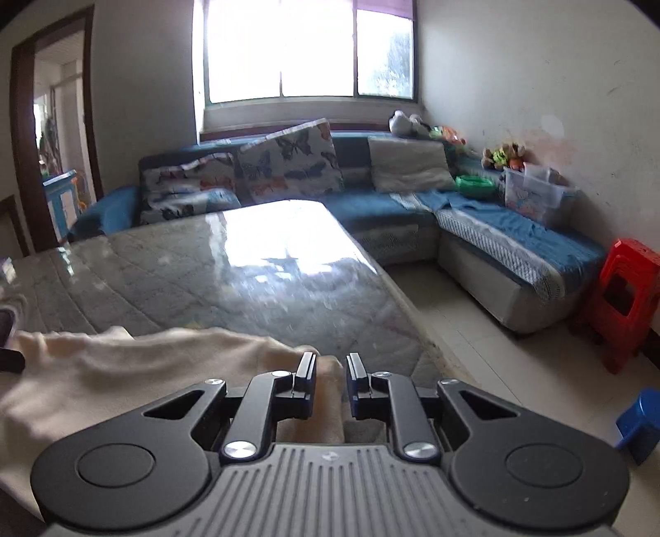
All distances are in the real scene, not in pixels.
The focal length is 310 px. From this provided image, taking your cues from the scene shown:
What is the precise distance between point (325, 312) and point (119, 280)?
0.915 ft

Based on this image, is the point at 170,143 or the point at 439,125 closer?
the point at 170,143

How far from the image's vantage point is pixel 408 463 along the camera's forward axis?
53 millimetres

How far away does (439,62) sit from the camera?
213.5 centimetres

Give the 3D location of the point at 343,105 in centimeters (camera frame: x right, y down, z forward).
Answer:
(12.4, -164.6, 244.5)

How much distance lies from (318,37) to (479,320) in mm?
2718

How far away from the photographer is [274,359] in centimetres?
17.9

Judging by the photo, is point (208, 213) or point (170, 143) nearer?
point (208, 213)

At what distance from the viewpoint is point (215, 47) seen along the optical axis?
197.8cm

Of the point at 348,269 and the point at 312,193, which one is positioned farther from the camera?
the point at 312,193

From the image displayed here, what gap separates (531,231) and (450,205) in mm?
488

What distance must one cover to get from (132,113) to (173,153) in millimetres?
479

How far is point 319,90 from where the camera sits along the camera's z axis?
8.011ft

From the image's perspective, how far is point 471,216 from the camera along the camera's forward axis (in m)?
1.445

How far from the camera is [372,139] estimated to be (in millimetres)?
1939

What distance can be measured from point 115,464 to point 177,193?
6.144ft

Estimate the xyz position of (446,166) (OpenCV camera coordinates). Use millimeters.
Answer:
(853, -877, 2008)

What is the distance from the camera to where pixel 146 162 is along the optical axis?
1.649m

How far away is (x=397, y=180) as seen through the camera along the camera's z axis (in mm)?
1930

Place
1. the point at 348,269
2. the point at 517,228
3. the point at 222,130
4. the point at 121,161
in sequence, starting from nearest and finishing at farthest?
1. the point at 348,269
2. the point at 517,228
3. the point at 121,161
4. the point at 222,130

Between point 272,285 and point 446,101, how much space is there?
2779 mm

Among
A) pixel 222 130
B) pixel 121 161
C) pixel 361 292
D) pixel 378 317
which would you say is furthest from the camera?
pixel 222 130

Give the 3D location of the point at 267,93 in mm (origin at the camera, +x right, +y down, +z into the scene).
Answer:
(-570, -1748, 2343)
